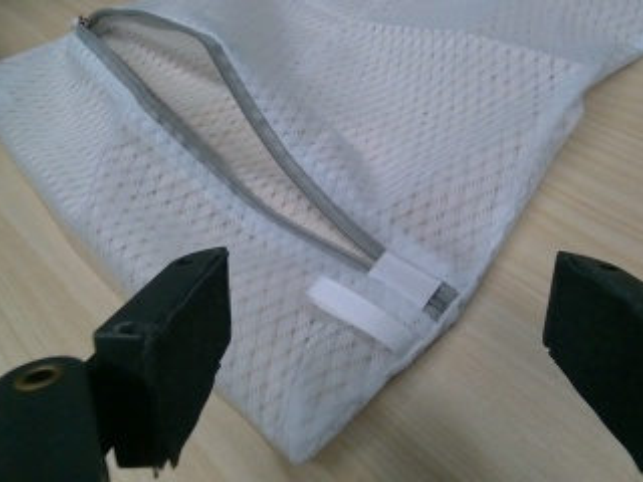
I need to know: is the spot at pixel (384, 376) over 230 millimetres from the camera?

No.

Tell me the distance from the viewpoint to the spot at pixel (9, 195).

208 millimetres.

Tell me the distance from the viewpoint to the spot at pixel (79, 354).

160 millimetres.

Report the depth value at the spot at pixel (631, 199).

173 millimetres.

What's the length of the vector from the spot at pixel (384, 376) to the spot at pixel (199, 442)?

63 millimetres.

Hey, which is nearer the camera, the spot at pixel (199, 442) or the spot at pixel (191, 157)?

The spot at pixel (199, 442).

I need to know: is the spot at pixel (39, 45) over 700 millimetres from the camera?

No.

